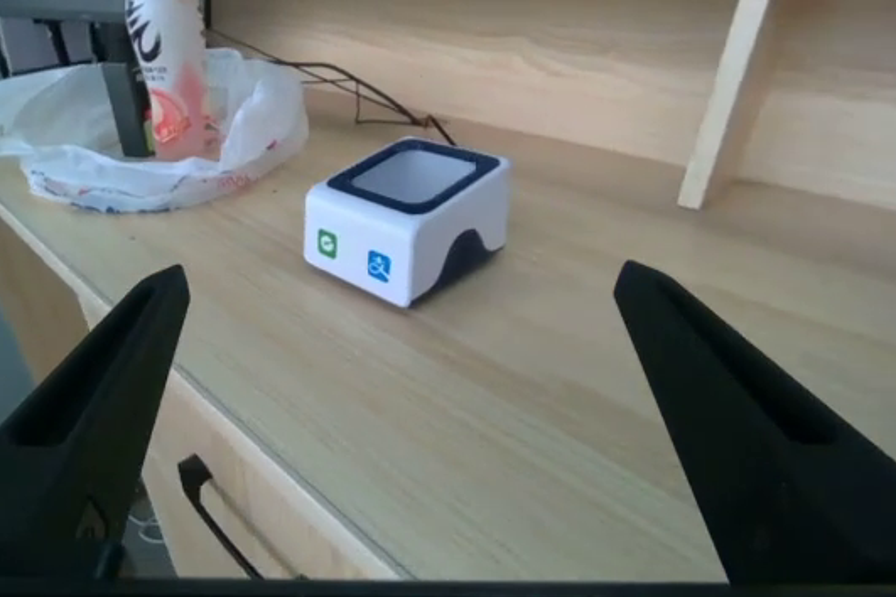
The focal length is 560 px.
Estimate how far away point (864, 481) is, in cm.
6.9
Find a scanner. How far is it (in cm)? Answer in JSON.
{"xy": [410, 220], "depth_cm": 30.7}
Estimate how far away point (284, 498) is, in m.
0.237
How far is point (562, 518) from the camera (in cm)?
20.3
